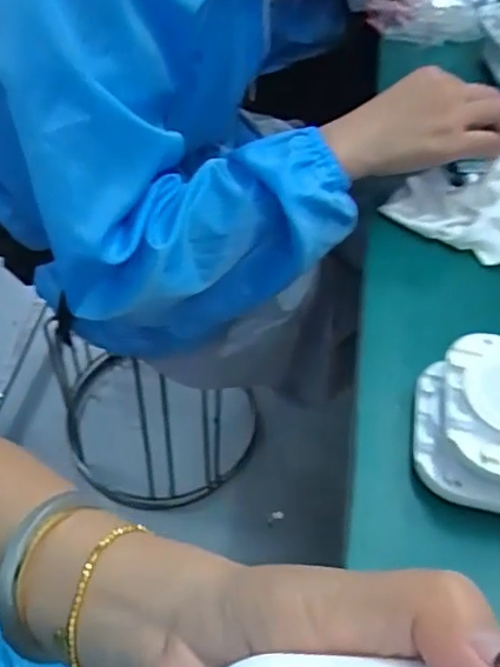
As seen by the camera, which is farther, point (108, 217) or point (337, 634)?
point (108, 217)

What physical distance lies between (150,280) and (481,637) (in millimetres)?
367

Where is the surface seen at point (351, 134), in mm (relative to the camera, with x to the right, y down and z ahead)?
(77, -153, 503)

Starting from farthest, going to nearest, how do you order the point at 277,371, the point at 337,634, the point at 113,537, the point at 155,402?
1. the point at 155,402
2. the point at 277,371
3. the point at 113,537
4. the point at 337,634

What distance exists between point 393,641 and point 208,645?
5.7cm

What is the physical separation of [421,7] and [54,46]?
0.467 metres

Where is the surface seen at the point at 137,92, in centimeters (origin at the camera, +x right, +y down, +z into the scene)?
(-7.9, -16.9, 44.9)

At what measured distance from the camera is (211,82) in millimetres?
563

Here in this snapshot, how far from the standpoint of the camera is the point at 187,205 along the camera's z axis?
0.495m

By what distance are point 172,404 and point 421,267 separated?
88.7cm

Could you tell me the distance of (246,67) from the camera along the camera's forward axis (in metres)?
0.606

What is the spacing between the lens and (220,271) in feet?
1.674

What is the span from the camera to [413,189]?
1.779 feet

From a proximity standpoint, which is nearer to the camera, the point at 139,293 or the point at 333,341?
the point at 139,293

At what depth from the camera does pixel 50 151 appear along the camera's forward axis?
42.4cm

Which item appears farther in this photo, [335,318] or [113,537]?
[335,318]

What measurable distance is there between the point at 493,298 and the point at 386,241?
9.2cm

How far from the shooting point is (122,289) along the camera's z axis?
1.576 feet

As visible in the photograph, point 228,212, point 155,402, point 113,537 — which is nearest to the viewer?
point 113,537

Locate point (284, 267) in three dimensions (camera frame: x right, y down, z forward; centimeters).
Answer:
(2.6, -5.2, 51.2)

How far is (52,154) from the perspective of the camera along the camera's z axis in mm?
426

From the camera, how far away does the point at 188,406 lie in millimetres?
1296

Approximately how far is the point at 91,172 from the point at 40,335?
2.458 feet
